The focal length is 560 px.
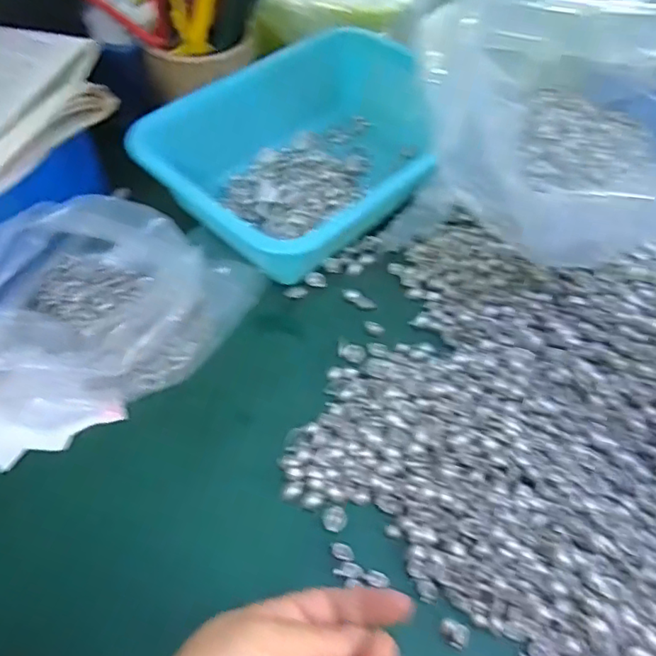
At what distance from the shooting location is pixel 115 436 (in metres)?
0.37

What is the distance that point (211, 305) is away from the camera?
411mm

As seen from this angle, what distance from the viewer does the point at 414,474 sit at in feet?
1.12

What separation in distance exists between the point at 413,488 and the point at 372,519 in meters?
0.03

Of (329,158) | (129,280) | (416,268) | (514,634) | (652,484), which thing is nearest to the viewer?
(514,634)

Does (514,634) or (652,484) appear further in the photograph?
(652,484)

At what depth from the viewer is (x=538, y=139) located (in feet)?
1.35

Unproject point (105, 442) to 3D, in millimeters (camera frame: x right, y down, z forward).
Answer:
(-145, 74, 363)

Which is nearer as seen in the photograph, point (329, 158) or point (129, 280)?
point (129, 280)

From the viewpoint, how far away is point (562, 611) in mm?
299

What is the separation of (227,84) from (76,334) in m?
0.26

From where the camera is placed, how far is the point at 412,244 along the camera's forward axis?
461mm

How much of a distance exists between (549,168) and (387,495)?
257 millimetres

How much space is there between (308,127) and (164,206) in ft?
0.52

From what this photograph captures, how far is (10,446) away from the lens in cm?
35.4

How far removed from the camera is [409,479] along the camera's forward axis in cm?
34.1

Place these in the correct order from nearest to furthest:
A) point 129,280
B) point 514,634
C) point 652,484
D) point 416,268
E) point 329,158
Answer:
point 514,634, point 652,484, point 129,280, point 416,268, point 329,158

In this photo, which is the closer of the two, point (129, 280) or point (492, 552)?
point (492, 552)

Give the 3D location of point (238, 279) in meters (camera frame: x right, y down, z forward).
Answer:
(-0.069, -0.037, 0.429)

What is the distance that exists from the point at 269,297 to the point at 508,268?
179mm

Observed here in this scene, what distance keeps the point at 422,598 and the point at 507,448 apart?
0.10 meters

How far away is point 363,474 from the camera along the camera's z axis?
34.4cm

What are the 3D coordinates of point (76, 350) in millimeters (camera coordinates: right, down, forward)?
(-162, 14, 360)
